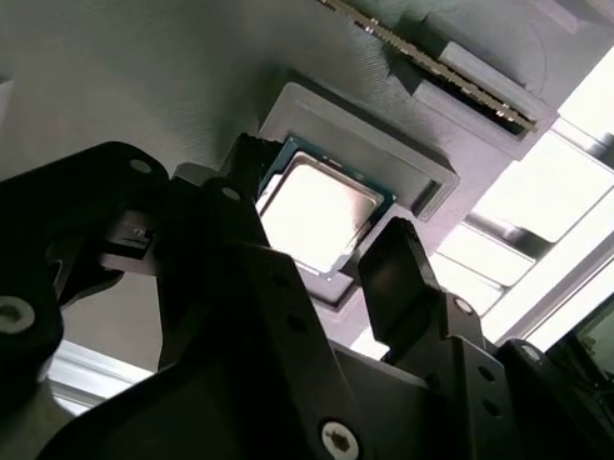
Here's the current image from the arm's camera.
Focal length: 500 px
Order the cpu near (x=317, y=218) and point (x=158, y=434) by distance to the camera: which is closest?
point (x=158, y=434)
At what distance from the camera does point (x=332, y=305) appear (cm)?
17.2
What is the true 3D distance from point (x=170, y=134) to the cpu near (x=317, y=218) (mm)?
50
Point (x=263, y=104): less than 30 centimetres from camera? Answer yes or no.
yes
